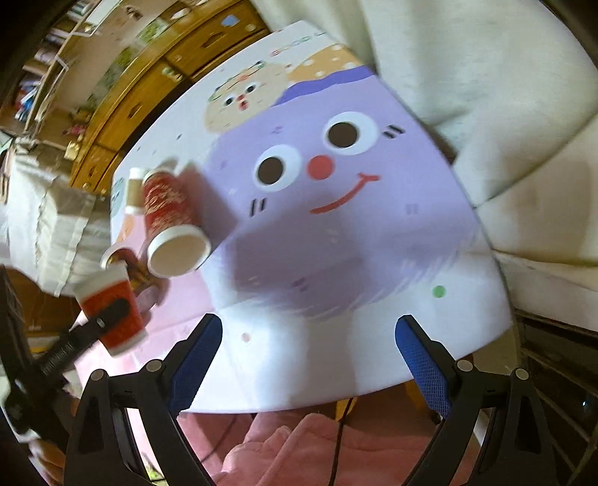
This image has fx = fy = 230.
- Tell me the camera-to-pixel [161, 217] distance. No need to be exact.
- 0.25 metres
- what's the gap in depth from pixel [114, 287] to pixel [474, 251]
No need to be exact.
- 0.03 metres
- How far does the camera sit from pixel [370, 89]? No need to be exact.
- 0.25 metres
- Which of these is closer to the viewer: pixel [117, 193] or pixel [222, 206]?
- pixel [222, 206]
